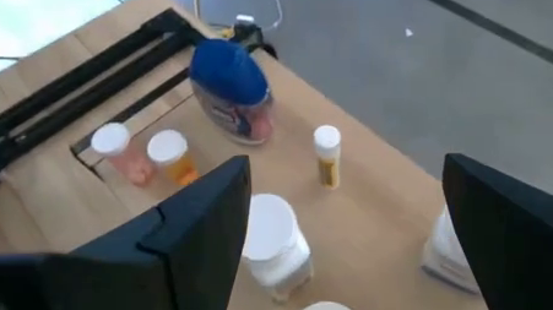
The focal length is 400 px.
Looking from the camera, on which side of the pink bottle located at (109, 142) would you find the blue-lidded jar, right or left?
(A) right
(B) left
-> A
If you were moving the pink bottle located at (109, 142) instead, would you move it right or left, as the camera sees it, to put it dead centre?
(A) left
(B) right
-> B
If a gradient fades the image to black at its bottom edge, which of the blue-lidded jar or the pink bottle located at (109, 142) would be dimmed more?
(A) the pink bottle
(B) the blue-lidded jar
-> A
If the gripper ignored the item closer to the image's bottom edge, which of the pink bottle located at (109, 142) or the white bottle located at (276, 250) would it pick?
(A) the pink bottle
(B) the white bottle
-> A
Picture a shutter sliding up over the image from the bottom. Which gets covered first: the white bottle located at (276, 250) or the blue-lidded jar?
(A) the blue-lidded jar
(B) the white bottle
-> B
